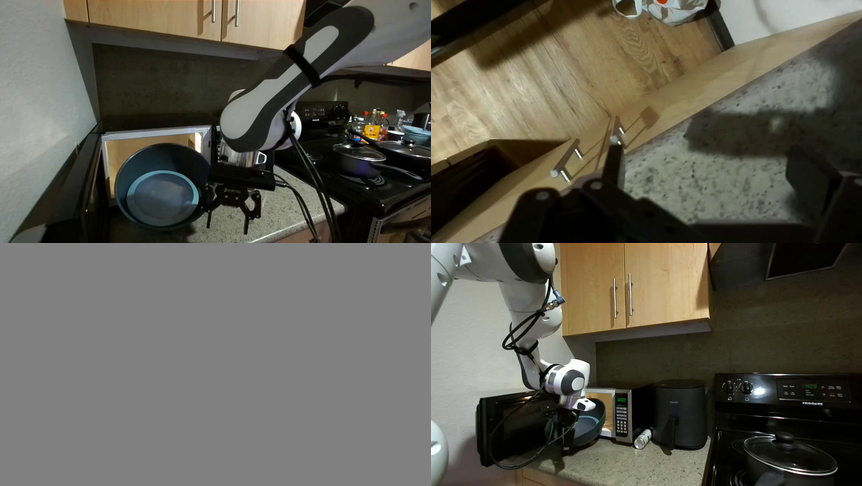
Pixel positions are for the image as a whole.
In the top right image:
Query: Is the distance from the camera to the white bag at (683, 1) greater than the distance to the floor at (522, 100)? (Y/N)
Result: N
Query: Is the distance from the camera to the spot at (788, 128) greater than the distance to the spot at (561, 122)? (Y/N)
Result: N
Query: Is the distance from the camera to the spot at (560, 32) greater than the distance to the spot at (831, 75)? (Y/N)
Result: Y
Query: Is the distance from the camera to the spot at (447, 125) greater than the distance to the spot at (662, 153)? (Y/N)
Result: Y
